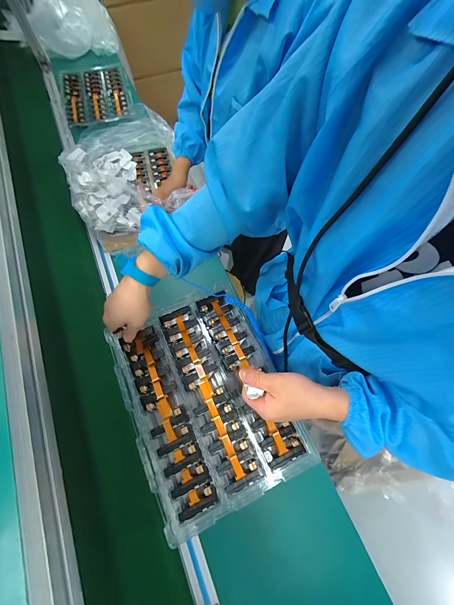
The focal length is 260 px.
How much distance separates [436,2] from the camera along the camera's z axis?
159 mm

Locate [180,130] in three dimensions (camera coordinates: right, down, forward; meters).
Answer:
(-0.137, -0.505, 0.760)

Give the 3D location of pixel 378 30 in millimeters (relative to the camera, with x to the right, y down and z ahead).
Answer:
(103, -185, 177)

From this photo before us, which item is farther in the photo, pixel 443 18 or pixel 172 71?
pixel 172 71

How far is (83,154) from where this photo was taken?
0.845 metres

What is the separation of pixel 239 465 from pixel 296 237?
1.274ft

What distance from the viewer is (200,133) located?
746 millimetres

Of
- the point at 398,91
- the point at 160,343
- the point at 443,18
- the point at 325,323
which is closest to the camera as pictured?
the point at 443,18

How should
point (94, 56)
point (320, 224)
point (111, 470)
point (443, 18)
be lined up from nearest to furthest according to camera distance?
point (443, 18), point (320, 224), point (111, 470), point (94, 56)

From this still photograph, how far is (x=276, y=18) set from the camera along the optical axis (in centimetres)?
39.1

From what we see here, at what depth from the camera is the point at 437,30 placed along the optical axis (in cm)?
16.0

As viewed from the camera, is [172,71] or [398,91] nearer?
[398,91]

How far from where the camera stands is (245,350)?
1.717ft

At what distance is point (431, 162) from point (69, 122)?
1259 millimetres

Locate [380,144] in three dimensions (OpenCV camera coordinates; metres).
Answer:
(0.122, -0.125, 0.206)

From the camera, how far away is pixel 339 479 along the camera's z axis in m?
0.952

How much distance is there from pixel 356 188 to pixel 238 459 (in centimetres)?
44.2

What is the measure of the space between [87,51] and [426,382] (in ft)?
5.647

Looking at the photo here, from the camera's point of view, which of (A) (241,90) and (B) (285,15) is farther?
(A) (241,90)

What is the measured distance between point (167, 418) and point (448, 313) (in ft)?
1.423

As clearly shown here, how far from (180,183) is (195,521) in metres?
0.853

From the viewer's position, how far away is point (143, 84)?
1737 millimetres

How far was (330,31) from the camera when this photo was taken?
8.11 inches
